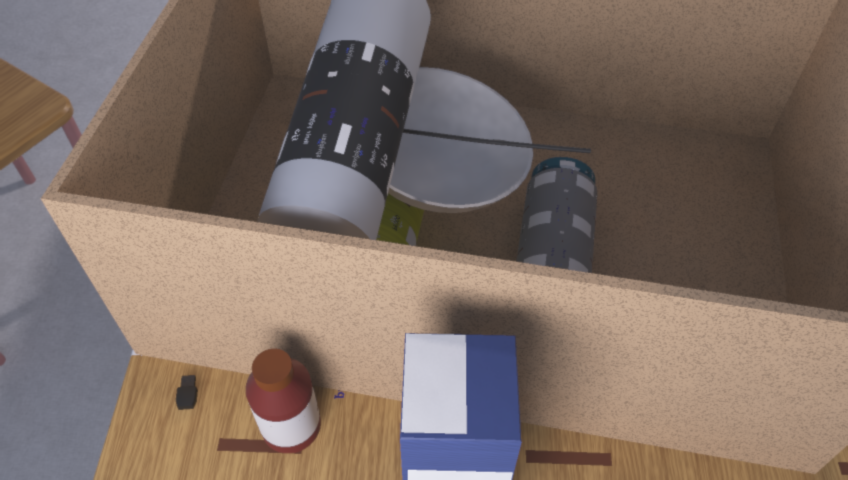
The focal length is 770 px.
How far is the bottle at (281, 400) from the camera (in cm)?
57.8
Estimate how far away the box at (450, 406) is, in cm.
46.1
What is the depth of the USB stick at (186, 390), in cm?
70.2
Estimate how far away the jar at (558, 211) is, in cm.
72.7
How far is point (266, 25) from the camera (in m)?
0.877
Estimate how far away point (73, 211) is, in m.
0.535
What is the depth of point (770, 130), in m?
0.859
